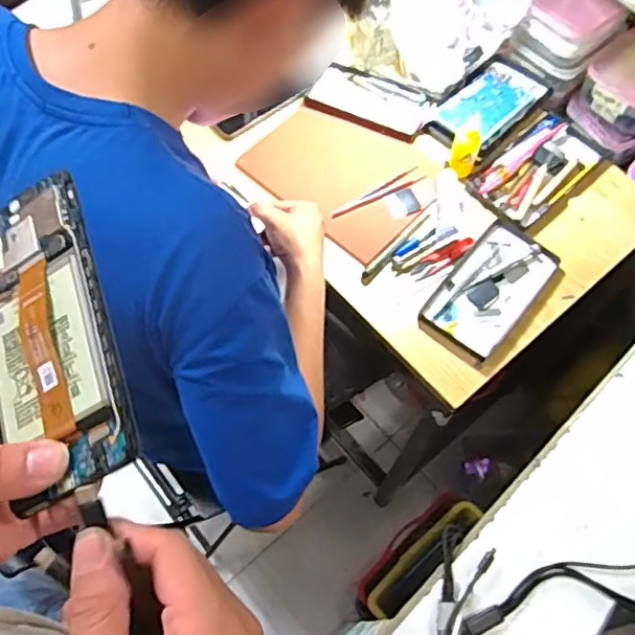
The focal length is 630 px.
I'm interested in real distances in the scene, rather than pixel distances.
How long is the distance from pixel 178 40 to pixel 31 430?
1.270 feet

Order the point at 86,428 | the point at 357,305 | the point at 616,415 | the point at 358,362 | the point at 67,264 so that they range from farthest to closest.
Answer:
the point at 358,362 → the point at 357,305 → the point at 616,415 → the point at 67,264 → the point at 86,428

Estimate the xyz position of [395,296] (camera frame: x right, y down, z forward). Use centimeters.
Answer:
(10.1, -2.6, 81.8)

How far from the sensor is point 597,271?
2.750 feet

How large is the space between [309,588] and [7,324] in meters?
1.123

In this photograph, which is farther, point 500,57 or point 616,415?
point 500,57

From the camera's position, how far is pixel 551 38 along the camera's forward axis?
93.5cm

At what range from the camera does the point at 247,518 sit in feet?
1.926

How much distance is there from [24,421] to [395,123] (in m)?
0.763

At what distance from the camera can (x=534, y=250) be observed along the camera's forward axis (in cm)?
84.0

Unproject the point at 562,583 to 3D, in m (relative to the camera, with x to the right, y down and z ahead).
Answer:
(0.229, 0.249, 0.584)

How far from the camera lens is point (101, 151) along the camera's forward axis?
0.497 meters

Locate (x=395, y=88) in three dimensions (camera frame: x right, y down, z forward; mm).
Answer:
(116, -337, 952)

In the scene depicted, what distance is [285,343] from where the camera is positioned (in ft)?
1.849

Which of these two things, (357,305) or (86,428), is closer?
(86,428)

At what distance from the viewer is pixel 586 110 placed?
995mm

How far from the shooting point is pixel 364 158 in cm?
90.8

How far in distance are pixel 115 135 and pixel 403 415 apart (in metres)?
1.064

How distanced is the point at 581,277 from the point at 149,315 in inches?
22.85

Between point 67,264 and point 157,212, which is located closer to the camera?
point 67,264

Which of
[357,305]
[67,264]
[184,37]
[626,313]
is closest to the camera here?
[67,264]

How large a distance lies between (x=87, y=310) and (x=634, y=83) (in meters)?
0.915

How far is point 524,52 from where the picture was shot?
988 millimetres
